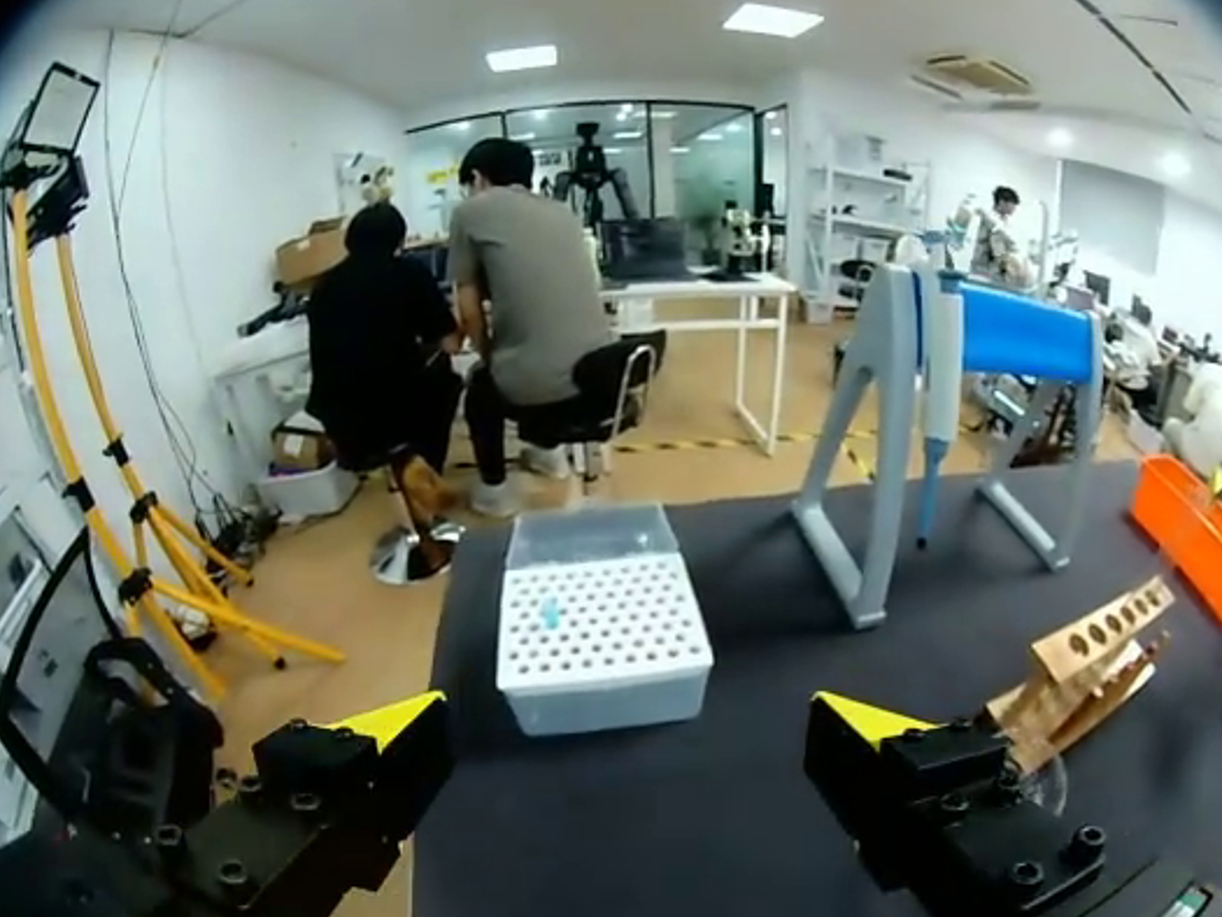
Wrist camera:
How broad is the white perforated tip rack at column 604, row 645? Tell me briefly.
The true width of the white perforated tip rack at column 604, row 645 is 131 millimeters.
